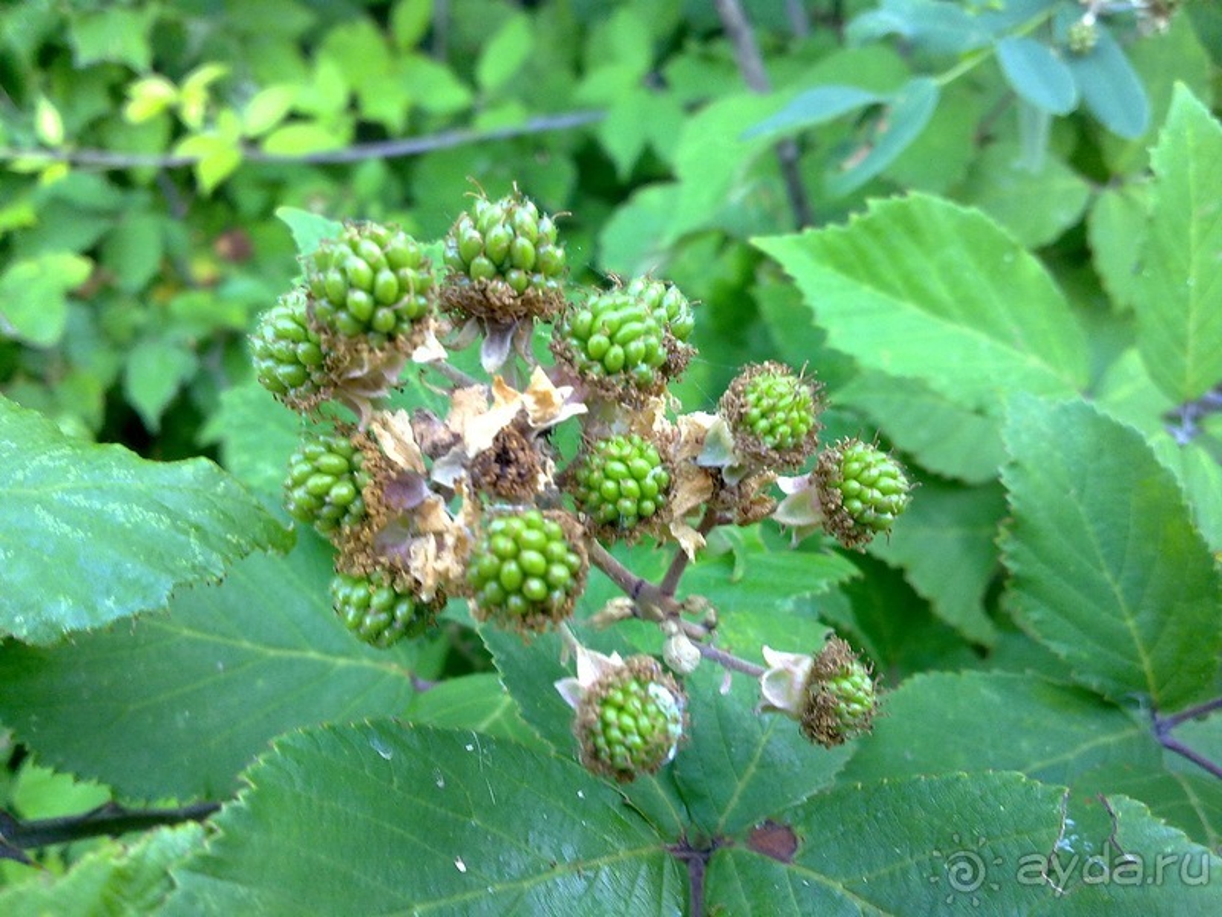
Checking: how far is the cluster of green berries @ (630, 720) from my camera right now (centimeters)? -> 11.1 cm.
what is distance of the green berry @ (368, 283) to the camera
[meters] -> 0.111 m.
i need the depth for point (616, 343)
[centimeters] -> 11.8 cm.
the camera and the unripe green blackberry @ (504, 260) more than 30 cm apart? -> No.
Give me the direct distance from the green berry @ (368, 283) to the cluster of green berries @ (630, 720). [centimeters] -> 4.7 cm.
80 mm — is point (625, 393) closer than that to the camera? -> No.
